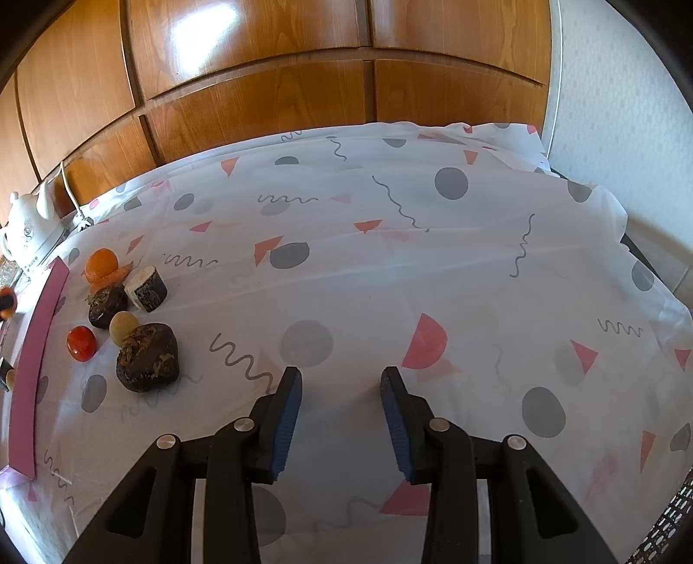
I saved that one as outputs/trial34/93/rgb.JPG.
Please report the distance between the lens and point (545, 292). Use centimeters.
15.4 centimeters.
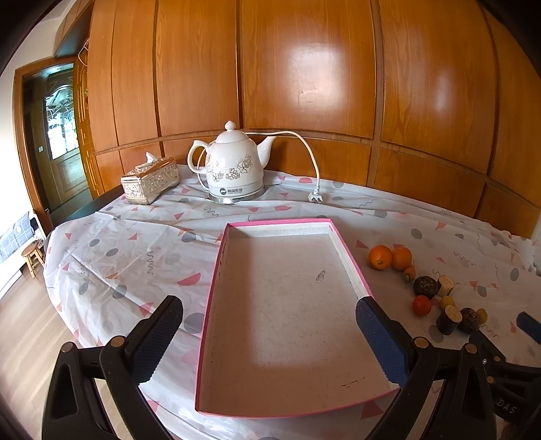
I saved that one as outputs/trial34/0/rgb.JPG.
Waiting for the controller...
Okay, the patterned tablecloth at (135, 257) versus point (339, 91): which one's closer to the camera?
The patterned tablecloth at (135, 257).
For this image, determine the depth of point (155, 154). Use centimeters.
74.1 centimeters.
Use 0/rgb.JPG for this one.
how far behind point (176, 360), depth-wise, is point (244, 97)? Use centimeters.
32.3 centimeters.
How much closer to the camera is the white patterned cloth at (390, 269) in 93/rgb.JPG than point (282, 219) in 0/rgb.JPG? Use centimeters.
22.5 centimeters.
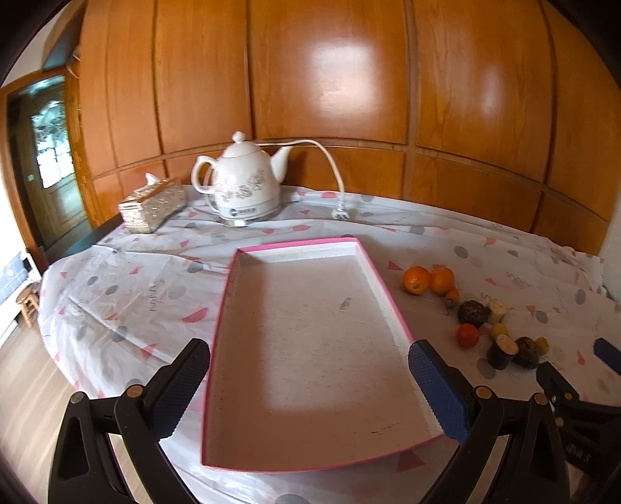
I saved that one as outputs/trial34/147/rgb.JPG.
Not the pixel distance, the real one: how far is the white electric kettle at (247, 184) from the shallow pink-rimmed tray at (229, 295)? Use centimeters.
25.9 centimeters.
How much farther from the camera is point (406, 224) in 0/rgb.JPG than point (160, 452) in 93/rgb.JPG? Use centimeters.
33.2 centimeters.
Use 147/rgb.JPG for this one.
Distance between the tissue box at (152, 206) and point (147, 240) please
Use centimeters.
9.8 centimeters.
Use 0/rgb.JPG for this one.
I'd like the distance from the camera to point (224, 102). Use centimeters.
53.3 centimeters.
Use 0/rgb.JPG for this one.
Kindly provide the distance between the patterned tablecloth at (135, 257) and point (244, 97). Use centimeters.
51.2 centimeters.
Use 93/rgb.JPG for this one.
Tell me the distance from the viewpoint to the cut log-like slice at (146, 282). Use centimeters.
16.0 centimeters.
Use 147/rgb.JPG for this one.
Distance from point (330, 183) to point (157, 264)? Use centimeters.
43.1 centimeters.
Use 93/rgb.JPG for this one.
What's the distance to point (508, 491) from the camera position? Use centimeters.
4.6 centimeters.
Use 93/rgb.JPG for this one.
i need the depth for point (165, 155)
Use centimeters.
35.2 centimeters.
